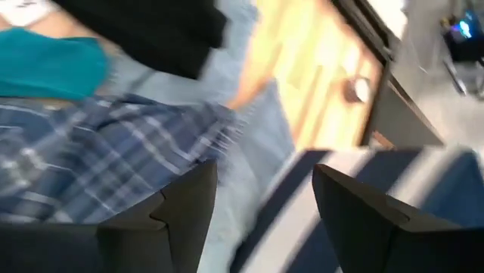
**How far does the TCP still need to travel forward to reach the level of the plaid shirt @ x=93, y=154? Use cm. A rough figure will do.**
10 centimetres

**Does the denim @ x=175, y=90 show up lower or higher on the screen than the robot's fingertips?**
higher

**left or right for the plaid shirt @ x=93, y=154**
left

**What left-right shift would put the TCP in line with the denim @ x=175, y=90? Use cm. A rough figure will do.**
10 centimetres left

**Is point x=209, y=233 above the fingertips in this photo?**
no

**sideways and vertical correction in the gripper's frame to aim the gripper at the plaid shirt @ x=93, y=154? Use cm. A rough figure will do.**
14 centimetres left; 3 centimetres down

